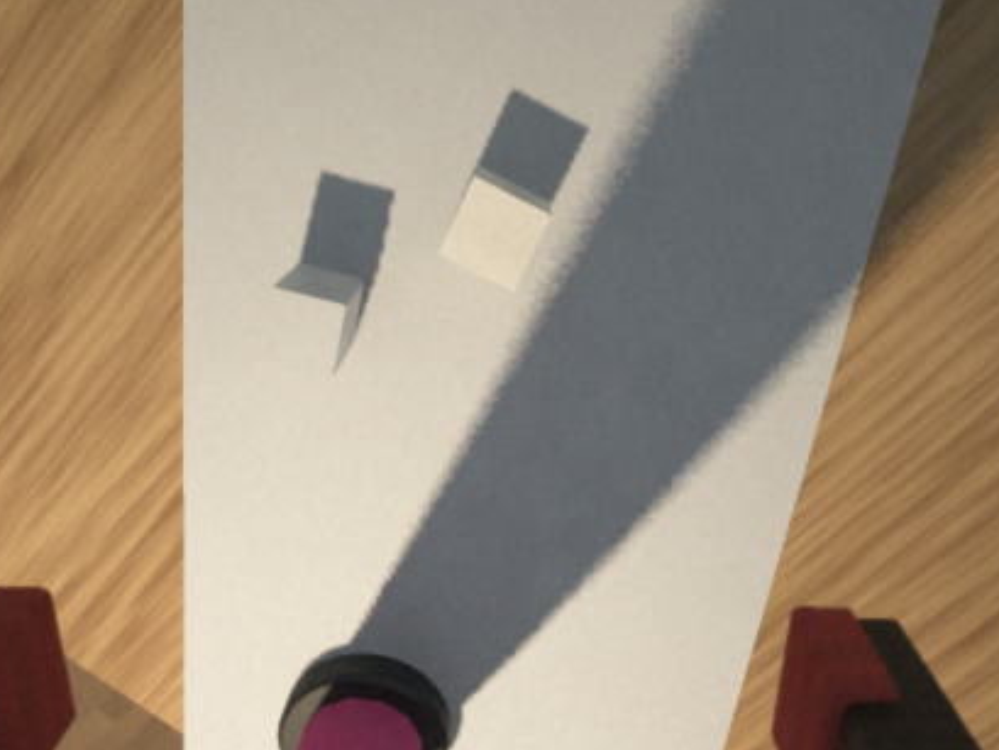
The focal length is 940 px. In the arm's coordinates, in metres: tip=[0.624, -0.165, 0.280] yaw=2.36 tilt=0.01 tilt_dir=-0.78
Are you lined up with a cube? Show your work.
Cube: at (497, 228)
Spot straight below the gripper: (501, 231)
Offset right in the image ≈ -0.001 m
Offset up in the image ≈ 0.001 m
Image right, in the arm's axes = (cos(yaw), sin(yaw)) = (cos(2.36), sin(2.36)) = (-0.710, 0.704)
Image up, in the arm's axes = (-sin(yaw), cos(yaw)) = (-0.704, -0.710)
Move = offset right × image right + offset up × image up = -0.001 × (-0.710, 0.704) + 0.001 × (-0.704, -0.710) = (0.000, -0.001) m
New position = tip + move = (0.624, -0.165) + (0.000, -0.001) = (0.624, -0.166) m
Length of the move = √(0.000² + (-0.001)²) = 0.001 m
Lined up (within 0.02 m)? 0.001 < 0.02, so yes
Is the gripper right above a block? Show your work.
Block: at (311, 318)
Spot straight below the gripper: (501, 231)
Offset right in the image ≈ -0.074 m
Offset up in the image ≈ -0.034 m
Image right, in the arm's axes = (cos(yaw), sin(yaw)) = (cos(2.36), sin(2.36)) = (-0.710, 0.704)
Image up, in the arm's axes = (-sin(yaw), cos(yaw)) = (-0.704, -0.710)
Move = offset right × image right + offset up × image up = -0.074 × (-0.710, 0.704) + (-0.034) × (-0.704, -0.710) = (0.076, -0.028) m
New position = tip + move = (0.624, -0.165) + (0.076, -0.028) = (0.700, -0.193) m
Length of the move = √(0.076² + (-0.028)²) = 0.081 m
Lined up (within 0.02 m)? 0.081 ≥ 0.02, so no
